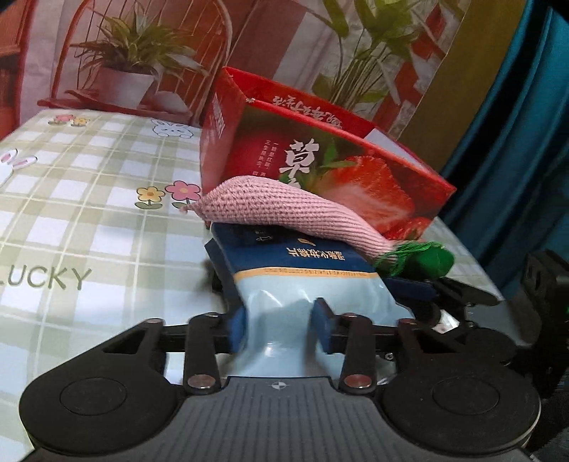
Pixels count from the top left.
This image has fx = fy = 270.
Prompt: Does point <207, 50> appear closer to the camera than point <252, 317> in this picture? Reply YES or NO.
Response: NO

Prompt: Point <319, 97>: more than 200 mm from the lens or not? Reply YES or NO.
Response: YES

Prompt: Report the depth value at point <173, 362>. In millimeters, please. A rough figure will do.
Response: 141

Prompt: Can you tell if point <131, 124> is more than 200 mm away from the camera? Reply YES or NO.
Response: YES

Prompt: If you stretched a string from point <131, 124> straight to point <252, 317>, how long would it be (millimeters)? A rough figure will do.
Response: 399

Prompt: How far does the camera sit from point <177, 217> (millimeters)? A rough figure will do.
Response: 245

